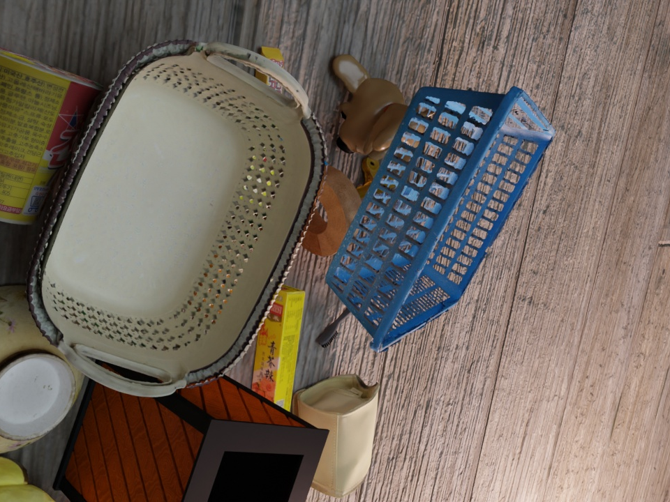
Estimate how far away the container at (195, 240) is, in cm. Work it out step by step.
Edges: (249, 51), (103, 386)
Actual span ~ 28.8 cm
Span in pixels = sqrt((249 - 103)**2 + (386 - 51)**2) = 365 px
Focal length ~ 640 px
Depth = focal length * actual span / span in pixels = 640 * 28.8 / 365 = 50.5 cm
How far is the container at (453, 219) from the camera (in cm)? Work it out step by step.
Edges: (517, 87), (371, 348)
Actual span ~ 32.8 cm
Span in pixels = sqrt((517 - 371)**2 + (348 - 87)**2) = 299 px
Depth = focal length * actual span / span in pixels = 640 * 32.8 / 299 = 70.2 cm
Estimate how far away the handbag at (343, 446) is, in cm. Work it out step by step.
Edges: (336, 375), (335, 497)
Actual span ~ 15.2 cm
Span in pixels = sqrt((336 - 335)**2 + (497 - 375)**2) = 122 px
Depth = focal length * actual span / span in pixels = 640 * 15.2 / 122 = 79.7 cm
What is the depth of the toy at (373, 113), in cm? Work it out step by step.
Edges: (350, 55), (351, 153)
Actual span ~ 10.8 cm
Span in pixels = sqrt((351 - 350)**2 + (153 - 55)**2) = 98 px
Depth = focal length * actual span / span in pixels = 640 * 10.8 / 98 = 70.5 cm
